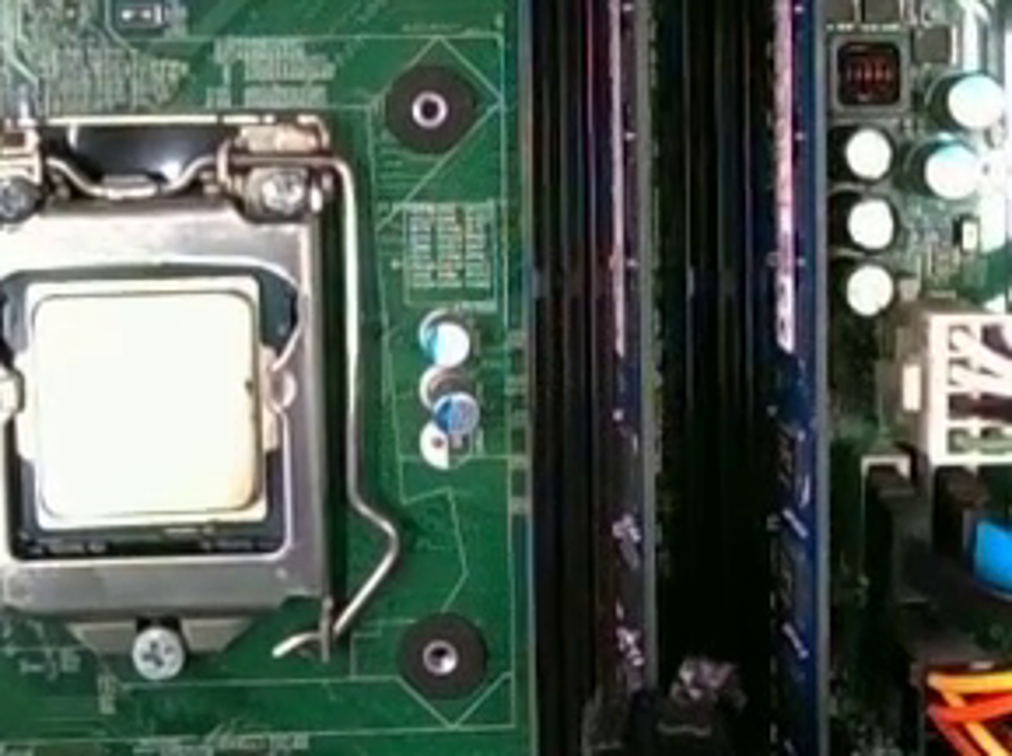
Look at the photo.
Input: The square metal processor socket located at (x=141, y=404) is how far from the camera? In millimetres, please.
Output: 182
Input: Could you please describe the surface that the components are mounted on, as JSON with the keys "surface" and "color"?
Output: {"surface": "printed circuit board", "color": "green"}
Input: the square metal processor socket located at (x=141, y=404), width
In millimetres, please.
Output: 31
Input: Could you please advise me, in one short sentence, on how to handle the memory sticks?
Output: Hold them by their edges, and release any retaining clips before pulling them straight out.
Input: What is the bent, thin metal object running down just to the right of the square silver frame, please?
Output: The socket's retention lever
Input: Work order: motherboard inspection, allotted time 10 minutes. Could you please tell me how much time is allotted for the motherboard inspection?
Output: 10 minutes
